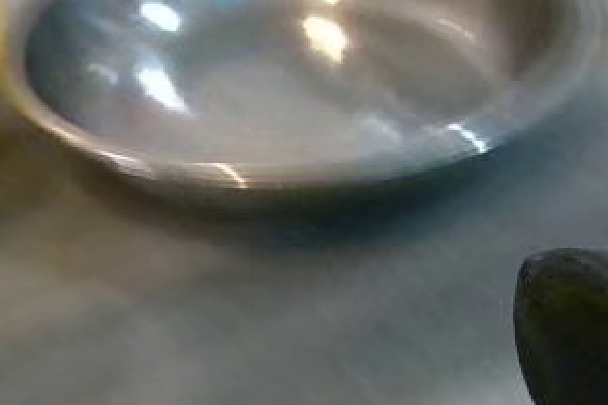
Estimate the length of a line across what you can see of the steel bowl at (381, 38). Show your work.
Physical size ≈ 14.9 cm
Edges: (9, 88), (587, 11)
Size in the image = sqrt((587 - 9)^2 + (88 - 11)^2) = 583 px
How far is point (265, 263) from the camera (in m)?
0.199
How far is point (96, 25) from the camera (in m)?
0.252
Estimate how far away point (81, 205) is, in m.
0.222
